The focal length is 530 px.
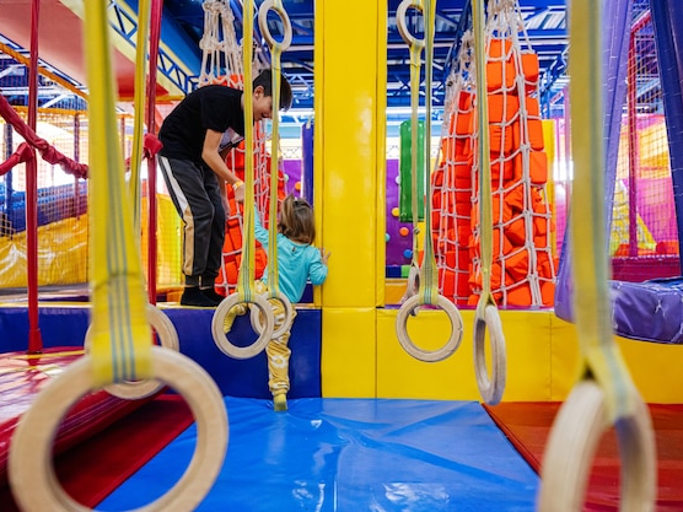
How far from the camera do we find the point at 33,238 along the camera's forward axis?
1702 mm

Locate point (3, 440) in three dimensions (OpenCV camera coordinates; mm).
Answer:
(-700, 381, 1101)

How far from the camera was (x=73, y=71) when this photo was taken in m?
5.53

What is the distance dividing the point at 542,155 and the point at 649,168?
109cm

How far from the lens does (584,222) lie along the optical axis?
424mm

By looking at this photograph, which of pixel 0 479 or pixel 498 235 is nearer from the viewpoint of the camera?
pixel 0 479

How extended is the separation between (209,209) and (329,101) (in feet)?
2.39

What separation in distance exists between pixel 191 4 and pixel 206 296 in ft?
16.3

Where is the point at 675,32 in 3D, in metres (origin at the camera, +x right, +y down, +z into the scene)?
(1.11, -0.74, 1.79)

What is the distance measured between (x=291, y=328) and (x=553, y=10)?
19.1 feet

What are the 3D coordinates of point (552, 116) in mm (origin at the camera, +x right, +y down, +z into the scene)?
(3417, -2272, 8688)

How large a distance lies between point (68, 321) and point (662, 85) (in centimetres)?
246

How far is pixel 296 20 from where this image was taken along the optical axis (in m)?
6.40

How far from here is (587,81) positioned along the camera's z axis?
423 millimetres

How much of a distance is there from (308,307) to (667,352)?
143cm

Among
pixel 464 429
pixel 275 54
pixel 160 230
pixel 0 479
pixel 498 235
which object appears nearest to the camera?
pixel 0 479

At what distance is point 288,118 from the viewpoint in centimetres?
1078

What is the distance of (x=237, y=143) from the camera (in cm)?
283

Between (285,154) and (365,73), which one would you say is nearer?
(365,73)

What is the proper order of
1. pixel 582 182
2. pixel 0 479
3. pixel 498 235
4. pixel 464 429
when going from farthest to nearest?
1. pixel 498 235
2. pixel 464 429
3. pixel 0 479
4. pixel 582 182

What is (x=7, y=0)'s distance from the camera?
13.3 ft

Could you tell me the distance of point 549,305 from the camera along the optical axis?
2626mm
